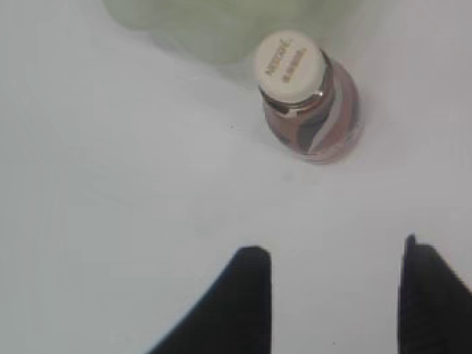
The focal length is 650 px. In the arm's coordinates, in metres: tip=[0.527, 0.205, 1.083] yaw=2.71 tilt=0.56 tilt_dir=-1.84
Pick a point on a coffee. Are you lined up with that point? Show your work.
Coffee: at (310, 98)
Spot straight below the gripper: (373, 256)
Error right in the picture ≈ -0.027 m
Error up in the picture ≈ 0.076 m
Picture right, in the arm's axes = (cos(yaw), sin(yaw)) = (cos(2.71), sin(2.71)) = (-0.908, 0.418)
Picture up, in the arm's axes = (-sin(yaw), cos(yaw)) = (-0.418, -0.908)
Move = error right × picture right + error up × picture up = -0.027 × (-0.908, 0.418) + 0.076 × (-0.418, -0.908) = (-0.007, -0.080) m
Target = tip + move = (0.527, 0.205) + (-0.007, -0.080) = (0.520, 0.125) m
Distance to move = √((-0.007)² + (-0.080)²) = 0.080 m
Lined up (within 0.02 m)? 0.080 ≥ 0.02, so no
